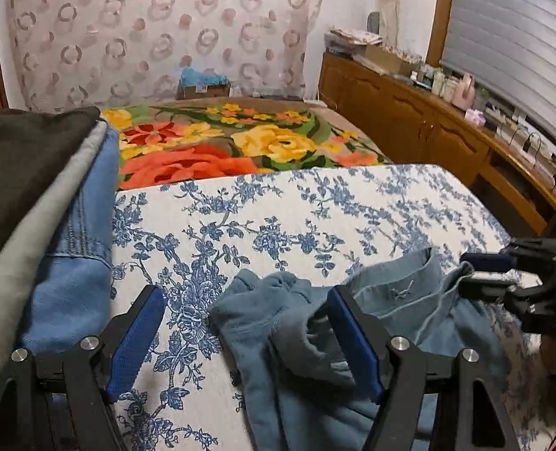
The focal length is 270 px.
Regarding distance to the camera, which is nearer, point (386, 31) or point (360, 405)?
point (360, 405)

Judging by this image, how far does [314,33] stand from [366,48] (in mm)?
464

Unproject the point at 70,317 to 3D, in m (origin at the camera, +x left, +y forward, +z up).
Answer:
(0.093, 0.089, -0.043)

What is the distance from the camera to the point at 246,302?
15.2cm

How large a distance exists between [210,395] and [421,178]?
40.0cm

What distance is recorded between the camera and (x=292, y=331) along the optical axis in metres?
0.123

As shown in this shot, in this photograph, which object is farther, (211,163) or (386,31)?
(386,31)

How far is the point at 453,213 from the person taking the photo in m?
0.323

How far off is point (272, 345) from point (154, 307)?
0.069 metres

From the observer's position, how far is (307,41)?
5.774 ft

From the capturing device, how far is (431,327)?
0.537 feet

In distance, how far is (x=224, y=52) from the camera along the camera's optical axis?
1.588 meters

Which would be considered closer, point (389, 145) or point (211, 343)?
point (211, 343)

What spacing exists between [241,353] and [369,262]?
0.146m

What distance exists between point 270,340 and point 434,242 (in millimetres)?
228

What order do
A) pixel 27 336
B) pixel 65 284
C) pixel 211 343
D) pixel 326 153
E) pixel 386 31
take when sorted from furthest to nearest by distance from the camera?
pixel 386 31
pixel 326 153
pixel 211 343
pixel 65 284
pixel 27 336

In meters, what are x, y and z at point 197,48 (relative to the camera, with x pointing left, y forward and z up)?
(0.517, 1.495, 1.231)

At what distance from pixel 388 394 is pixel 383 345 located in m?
0.020

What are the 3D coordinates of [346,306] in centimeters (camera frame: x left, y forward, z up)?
(-2.7, 9.8, -3.1)

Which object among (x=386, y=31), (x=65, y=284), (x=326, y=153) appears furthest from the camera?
(x=386, y=31)

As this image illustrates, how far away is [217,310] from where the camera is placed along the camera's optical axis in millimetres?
154

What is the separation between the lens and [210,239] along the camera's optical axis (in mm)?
222

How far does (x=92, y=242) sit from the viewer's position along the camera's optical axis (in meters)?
0.122
